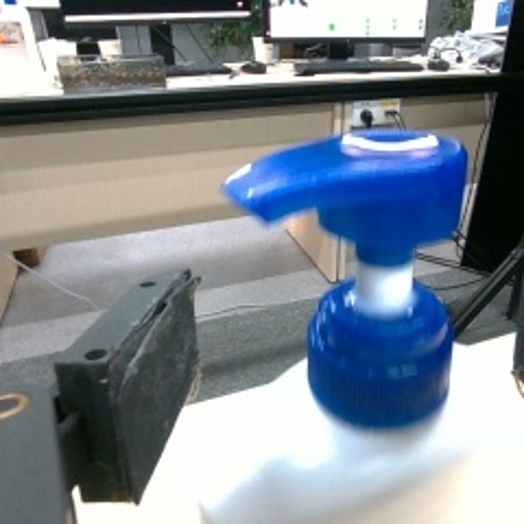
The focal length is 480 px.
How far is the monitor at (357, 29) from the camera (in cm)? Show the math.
Actual size ≈ 59.1 cm
Endpoints: (265, 29), (424, 29)
Size in pixels = 424 - 265 = 159 px
Distance from the camera = focal length × actual size / size in pixels = 480 × 59.1 / 159 = 178.4 cm
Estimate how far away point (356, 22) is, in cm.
167.8
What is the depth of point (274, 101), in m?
0.931
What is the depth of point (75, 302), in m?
1.699
